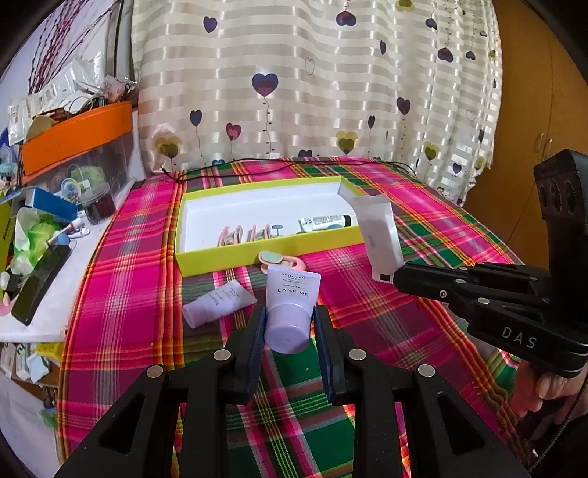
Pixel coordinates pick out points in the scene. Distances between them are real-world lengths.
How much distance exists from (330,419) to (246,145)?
610mm

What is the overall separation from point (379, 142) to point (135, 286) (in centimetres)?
78.9

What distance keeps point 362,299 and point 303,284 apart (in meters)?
0.123

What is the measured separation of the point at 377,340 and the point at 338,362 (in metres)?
0.137

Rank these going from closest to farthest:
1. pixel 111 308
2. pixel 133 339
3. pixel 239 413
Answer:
pixel 239 413 → pixel 133 339 → pixel 111 308

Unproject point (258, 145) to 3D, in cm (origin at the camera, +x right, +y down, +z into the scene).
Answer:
(-9.1, -29.0, 56.4)

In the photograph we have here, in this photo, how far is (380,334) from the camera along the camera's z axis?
0.195m

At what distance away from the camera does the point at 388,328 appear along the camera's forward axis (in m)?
0.201

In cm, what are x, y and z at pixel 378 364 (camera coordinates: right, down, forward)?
(3.2, 4.1, 7.2)

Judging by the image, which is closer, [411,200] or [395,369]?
[395,369]

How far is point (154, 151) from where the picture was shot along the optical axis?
17.11 inches

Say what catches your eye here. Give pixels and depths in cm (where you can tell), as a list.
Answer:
- wooden cabinet (533, 110)
- orange-lidded bin (77, 136)
- box (273, 247): 25.2 cm
- black cable (291, 163)
- lilac LANEIGE tube (290, 305): 11.4 cm
- cluttered side table (55, 235)

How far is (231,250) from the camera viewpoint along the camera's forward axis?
236 millimetres

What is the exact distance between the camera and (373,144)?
2.188 ft

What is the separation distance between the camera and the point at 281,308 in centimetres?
11.2

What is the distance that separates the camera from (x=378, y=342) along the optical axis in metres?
0.189

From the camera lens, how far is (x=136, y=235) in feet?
0.955

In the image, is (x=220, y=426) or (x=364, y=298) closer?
(x=220, y=426)
